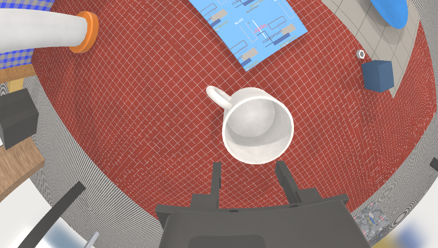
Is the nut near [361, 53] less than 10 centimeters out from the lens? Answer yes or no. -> No
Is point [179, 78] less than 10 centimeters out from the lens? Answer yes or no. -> No
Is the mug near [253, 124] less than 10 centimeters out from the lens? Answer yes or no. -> No
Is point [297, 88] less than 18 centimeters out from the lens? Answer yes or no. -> No
